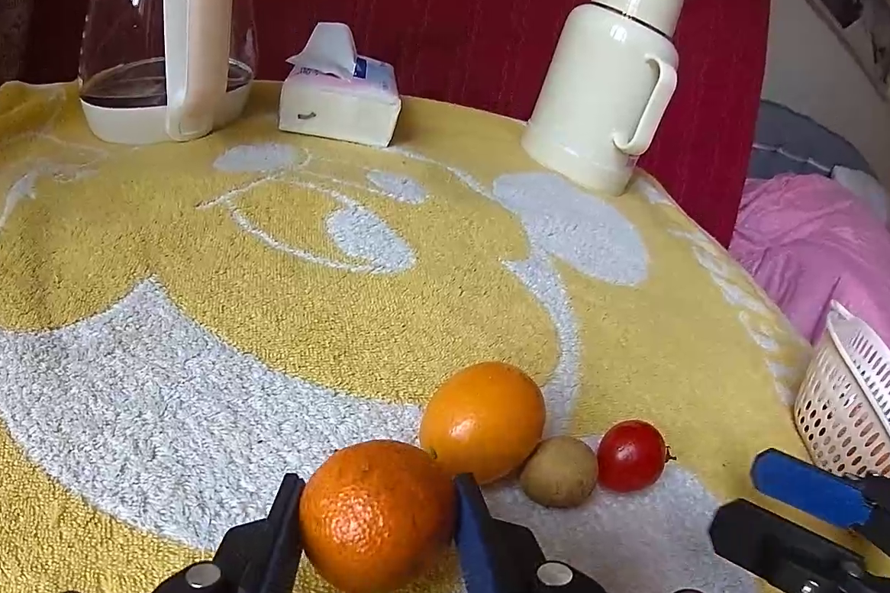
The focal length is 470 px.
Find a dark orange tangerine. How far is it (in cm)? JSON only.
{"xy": [376, 526], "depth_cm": 9.5}
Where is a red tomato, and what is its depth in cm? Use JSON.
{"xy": [632, 456], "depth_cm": 15.1}
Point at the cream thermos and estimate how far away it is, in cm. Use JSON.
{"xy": [609, 76], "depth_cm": 32.9}
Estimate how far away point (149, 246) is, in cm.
20.7
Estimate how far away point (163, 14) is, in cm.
21.7
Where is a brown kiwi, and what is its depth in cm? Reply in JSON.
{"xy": [559, 471], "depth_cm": 14.3}
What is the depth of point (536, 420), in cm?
14.6
